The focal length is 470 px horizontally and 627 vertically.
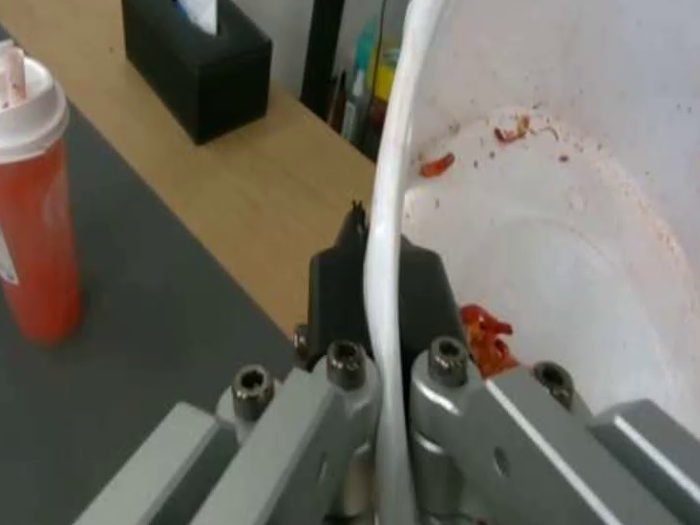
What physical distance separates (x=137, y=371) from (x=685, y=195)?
1.418 feet

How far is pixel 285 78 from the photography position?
952mm

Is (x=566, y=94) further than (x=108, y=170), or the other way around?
(x=108, y=170)

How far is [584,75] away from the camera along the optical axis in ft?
0.616

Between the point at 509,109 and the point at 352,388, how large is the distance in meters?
0.132

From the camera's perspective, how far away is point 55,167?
342mm

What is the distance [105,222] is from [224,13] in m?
0.284

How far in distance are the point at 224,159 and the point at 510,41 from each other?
20.10 inches

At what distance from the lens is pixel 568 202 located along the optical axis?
0.198 meters

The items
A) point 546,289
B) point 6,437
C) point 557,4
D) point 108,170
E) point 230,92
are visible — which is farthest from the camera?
point 230,92

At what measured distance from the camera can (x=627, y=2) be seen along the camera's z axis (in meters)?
0.175

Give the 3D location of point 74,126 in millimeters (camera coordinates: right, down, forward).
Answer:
(-366, -136, 588)

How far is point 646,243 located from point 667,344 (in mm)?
32

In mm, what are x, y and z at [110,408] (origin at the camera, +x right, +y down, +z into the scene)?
(-220, 100, 414)

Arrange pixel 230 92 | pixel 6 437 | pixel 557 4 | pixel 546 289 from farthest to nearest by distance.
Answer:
pixel 230 92
pixel 6 437
pixel 546 289
pixel 557 4

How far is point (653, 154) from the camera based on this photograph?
195mm

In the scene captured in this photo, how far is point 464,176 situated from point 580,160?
0.053 metres

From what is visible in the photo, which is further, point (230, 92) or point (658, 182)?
point (230, 92)

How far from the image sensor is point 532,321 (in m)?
0.191

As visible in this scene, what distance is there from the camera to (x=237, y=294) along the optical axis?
1.683 feet

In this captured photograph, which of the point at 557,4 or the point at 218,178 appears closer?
the point at 557,4

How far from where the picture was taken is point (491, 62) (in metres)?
0.176

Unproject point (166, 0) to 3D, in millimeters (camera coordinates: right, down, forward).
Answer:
(-258, -277, 624)
